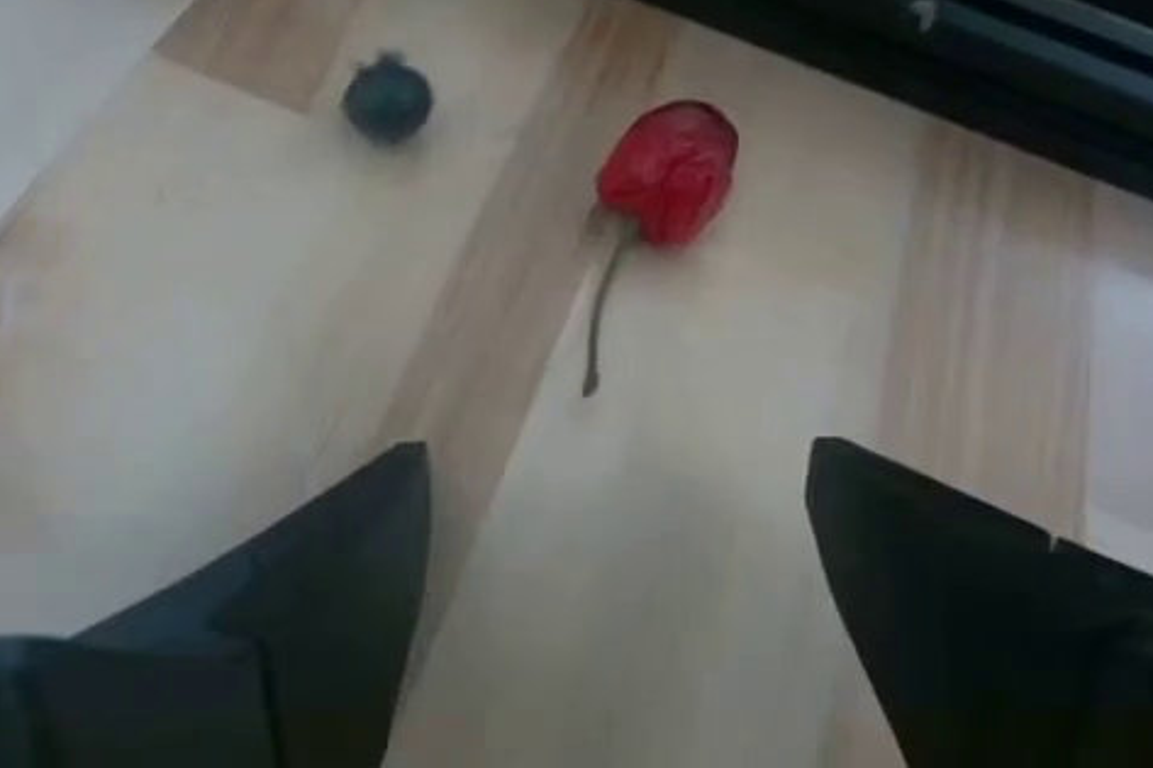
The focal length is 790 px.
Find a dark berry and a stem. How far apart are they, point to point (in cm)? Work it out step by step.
Dark berry: at (391, 101), depth ≈ 13.0 cm
Stem: at (610, 301), depth ≈ 13.0 cm
Difference across the image ≈ 4.9 cm
Depth difference = 13.0 - 13.0 = 0.0 cm
Distance = √(difference across the image² + depth difference²) = √(4.9² + 0.0²) = 4.9 cm
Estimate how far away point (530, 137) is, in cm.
14.3
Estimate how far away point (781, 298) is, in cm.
13.6
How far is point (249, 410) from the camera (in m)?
0.11
